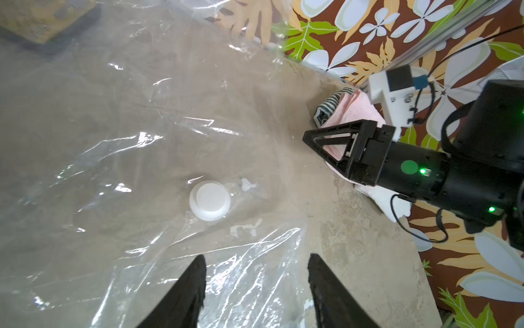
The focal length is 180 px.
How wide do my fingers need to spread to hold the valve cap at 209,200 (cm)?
Something like 5.5 centimetres.
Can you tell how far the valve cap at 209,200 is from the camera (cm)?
Close to 24.2 centimetres.
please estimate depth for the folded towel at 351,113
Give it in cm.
The depth is 45.2 centimetres.
